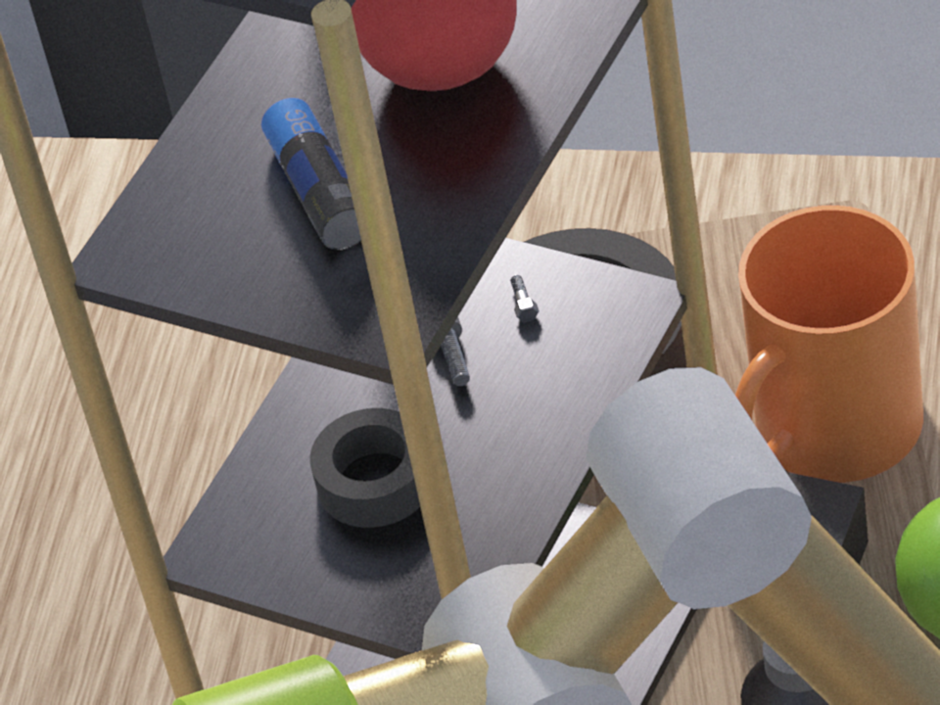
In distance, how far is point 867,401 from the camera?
173.4cm

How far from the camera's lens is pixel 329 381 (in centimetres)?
160.2

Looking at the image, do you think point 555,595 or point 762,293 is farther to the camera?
point 762,293

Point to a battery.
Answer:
(312, 170)

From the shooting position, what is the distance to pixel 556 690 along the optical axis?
1.26m

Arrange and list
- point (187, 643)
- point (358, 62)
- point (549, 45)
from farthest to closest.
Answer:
point (187, 643) > point (549, 45) > point (358, 62)

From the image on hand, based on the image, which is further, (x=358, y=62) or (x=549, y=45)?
(x=549, y=45)

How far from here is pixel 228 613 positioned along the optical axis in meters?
1.77

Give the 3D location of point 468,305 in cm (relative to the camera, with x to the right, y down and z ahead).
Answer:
(-0.1, -2.1, 162.2)

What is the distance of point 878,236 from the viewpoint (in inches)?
68.75

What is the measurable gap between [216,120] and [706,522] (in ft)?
1.11

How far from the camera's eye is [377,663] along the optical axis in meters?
1.73

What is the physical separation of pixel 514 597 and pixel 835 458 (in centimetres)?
50.3

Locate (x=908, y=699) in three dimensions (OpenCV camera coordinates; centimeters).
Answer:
(16.4, 13.0, 135.0)

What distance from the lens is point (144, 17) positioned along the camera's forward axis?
9.075 ft

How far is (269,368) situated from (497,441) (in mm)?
335

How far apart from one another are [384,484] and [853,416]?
304mm

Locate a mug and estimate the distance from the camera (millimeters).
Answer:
(839, 374), 1716 millimeters

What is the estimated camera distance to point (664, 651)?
1709 mm
